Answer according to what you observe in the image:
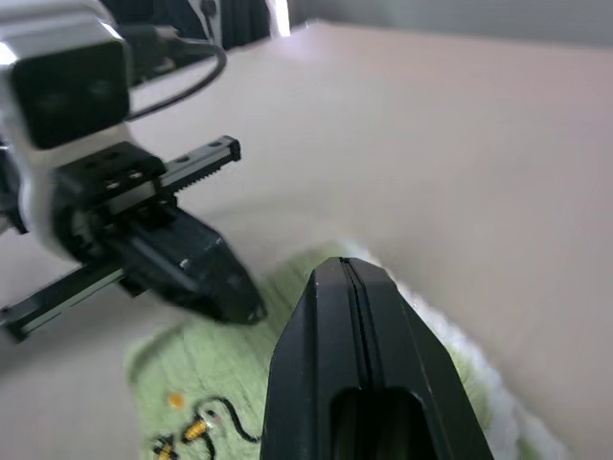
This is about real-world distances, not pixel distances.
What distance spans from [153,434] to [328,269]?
141mm

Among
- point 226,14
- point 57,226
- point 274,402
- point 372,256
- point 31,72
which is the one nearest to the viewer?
point 274,402

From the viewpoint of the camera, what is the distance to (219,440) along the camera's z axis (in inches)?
6.42

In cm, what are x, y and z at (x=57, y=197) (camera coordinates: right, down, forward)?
(-10.2, -1.4, 15.7)

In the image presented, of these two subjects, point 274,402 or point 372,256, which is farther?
point 372,256

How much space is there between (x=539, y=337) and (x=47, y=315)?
225 mm

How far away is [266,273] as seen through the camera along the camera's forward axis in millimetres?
221

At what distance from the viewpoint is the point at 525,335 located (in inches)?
7.47

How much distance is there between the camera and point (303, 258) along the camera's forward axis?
22.5 cm

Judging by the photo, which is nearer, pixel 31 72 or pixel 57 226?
pixel 31 72

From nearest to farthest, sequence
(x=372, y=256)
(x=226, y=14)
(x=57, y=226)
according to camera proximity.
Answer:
(x=57, y=226)
(x=372, y=256)
(x=226, y=14)

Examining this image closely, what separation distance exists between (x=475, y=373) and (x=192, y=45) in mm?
200

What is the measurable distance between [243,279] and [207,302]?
0.050 ft

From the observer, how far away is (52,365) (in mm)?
218

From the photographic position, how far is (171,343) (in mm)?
202

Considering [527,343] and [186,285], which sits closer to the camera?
[186,285]

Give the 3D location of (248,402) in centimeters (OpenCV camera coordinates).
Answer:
(-2.4, 7.8, 17.2)

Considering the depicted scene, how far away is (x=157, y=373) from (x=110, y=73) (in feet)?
0.47

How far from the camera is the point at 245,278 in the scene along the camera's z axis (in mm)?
140

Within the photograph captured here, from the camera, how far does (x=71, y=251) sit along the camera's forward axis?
16.7cm

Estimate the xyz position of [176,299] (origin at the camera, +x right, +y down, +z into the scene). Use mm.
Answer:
(-48, 26, 143)

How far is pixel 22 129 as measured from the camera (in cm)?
13.5
